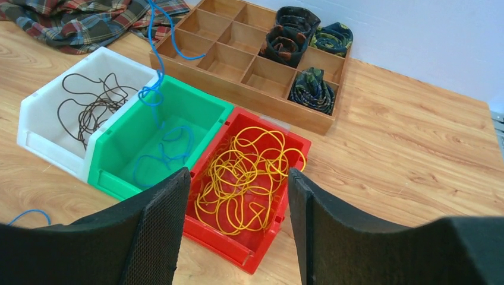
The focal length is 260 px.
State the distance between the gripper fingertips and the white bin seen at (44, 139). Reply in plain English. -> Approximately 33.3 centimeters.
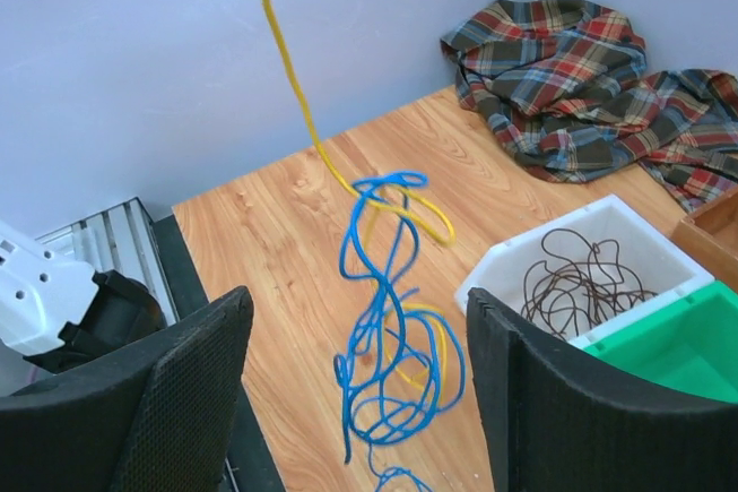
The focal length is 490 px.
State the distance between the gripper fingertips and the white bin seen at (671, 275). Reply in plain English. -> Approximately 38.2 centimeters.
